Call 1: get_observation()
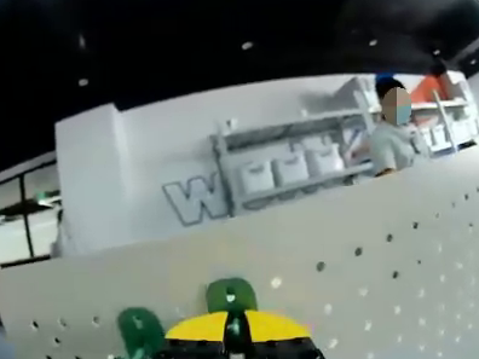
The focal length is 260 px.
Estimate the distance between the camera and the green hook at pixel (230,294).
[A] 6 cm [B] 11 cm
[B]
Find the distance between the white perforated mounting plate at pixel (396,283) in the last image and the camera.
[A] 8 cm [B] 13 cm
[B]
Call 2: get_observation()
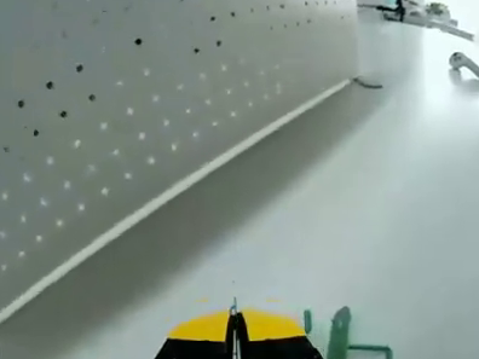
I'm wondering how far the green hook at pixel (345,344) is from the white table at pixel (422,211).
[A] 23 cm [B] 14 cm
[B]
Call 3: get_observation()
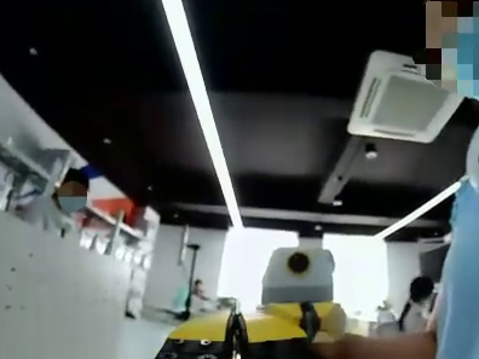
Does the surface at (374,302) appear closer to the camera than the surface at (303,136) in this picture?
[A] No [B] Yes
[A]
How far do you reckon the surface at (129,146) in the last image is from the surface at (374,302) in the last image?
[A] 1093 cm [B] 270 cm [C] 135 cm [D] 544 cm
[D]
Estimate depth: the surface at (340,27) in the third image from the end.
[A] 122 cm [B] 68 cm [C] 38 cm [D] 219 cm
[D]
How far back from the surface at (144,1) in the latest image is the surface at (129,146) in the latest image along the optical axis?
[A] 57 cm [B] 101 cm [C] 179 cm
[C]
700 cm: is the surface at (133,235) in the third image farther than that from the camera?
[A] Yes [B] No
[B]
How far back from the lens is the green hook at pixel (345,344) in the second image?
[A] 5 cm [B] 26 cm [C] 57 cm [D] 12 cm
[D]
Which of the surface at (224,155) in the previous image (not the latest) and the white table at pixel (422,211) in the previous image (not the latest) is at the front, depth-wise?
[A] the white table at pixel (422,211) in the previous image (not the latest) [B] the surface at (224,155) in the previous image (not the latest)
[A]
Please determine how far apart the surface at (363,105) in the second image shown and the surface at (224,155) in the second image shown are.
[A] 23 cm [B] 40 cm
[A]
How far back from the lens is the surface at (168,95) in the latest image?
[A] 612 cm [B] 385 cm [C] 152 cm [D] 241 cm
[D]
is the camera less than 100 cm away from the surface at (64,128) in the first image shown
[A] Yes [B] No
[B]
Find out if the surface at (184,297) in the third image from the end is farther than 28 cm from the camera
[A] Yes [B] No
[B]
